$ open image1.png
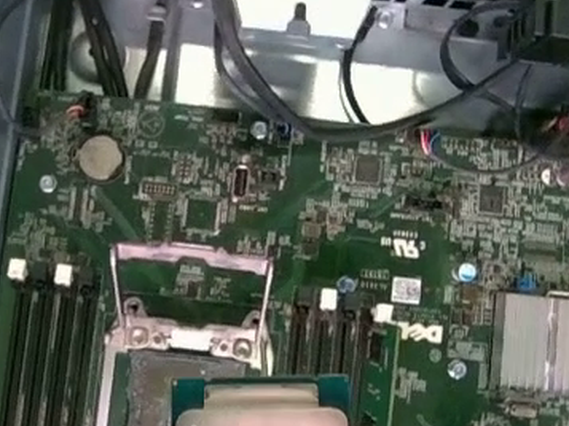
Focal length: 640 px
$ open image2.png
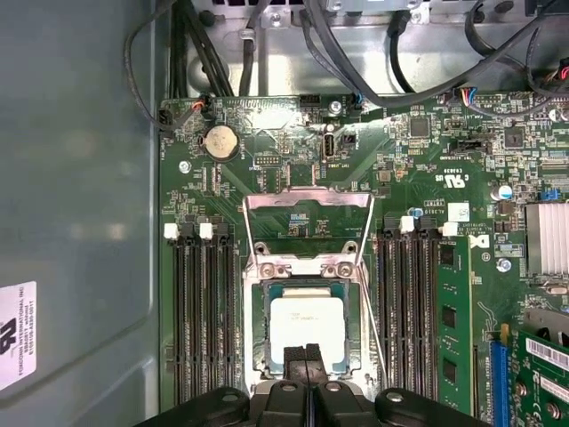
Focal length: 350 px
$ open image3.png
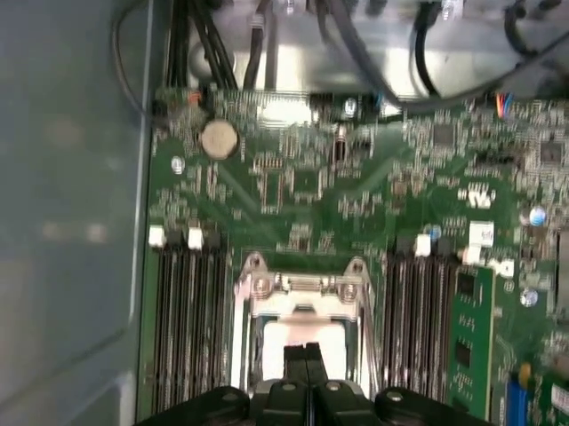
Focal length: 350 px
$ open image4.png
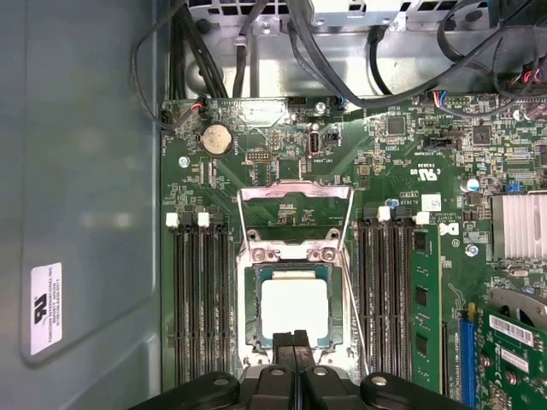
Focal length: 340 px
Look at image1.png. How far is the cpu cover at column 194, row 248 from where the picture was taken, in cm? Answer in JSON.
{"value_cm": 25.8}
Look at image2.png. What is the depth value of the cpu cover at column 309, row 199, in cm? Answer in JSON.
{"value_cm": 21.1}
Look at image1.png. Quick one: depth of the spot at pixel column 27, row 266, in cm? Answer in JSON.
{"value_cm": 26.7}
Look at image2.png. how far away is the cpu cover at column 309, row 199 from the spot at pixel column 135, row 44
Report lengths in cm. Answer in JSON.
{"value_cm": 12.9}
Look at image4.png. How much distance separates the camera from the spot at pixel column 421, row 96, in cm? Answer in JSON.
{"value_cm": 23.2}
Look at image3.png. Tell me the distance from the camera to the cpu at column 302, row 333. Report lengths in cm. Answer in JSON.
{"value_cm": 18.4}
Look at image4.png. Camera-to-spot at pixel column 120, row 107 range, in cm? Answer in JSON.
{"value_cm": 18.1}
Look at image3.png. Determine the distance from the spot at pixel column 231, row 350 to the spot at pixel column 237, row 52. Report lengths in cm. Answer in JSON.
{"value_cm": 17.5}
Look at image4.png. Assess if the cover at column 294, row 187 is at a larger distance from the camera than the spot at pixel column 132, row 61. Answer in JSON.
{"value": true}
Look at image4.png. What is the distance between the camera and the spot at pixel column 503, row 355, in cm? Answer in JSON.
{"value_cm": 18.5}
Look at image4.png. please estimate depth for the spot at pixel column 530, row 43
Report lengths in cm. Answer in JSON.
{"value_cm": 22.2}
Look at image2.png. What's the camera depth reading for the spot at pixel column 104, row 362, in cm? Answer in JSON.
{"value_cm": 15.8}
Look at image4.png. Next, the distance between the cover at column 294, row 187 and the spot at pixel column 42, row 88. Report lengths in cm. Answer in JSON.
{"value_cm": 15.2}
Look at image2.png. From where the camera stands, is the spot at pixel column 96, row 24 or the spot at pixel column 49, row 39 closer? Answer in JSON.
{"value": "spot at pixel column 49, row 39"}
